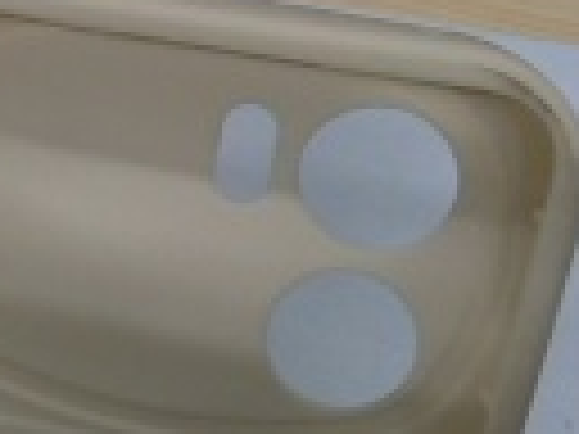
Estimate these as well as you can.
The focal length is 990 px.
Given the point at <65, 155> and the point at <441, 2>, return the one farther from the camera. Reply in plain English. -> From the camera's viewpoint, the farther of the point at <65, 155> and the point at <441, 2> is the point at <441, 2>.
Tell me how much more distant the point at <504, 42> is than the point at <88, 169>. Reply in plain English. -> Along the optical axis, the point at <504, 42> is offset behind the point at <88, 169> by 143 millimeters.
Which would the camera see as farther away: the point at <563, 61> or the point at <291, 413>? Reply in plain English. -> Comparing how far the point at <563, 61> and the point at <291, 413> are from the camera, the farther is the point at <563, 61>.
